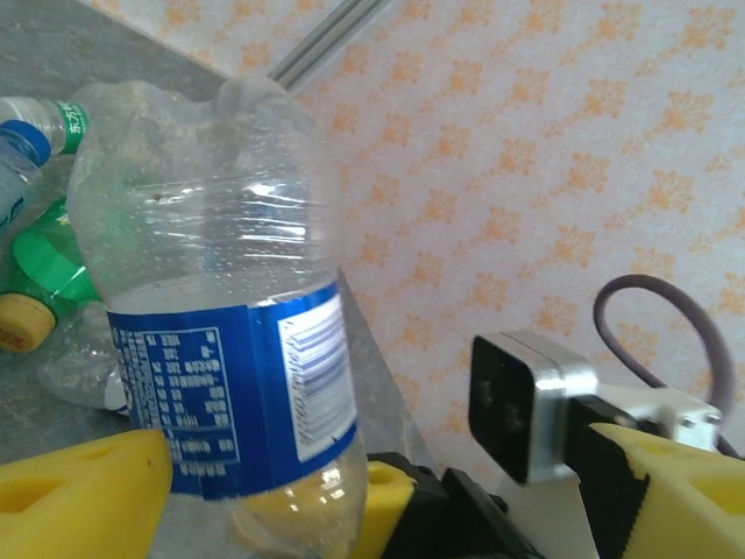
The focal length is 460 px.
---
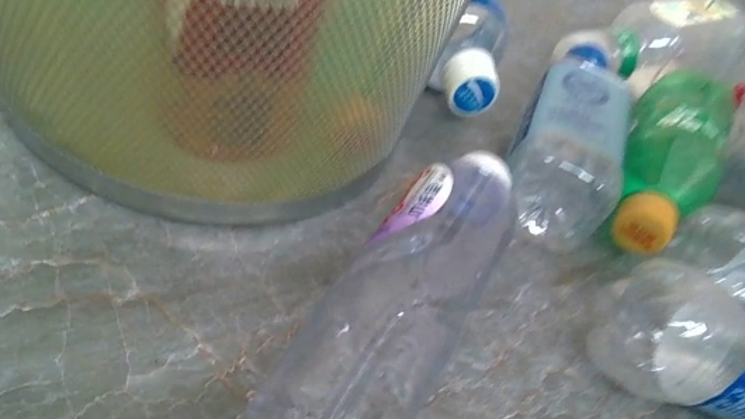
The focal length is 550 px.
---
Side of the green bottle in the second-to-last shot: left.
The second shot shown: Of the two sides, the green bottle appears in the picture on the right.
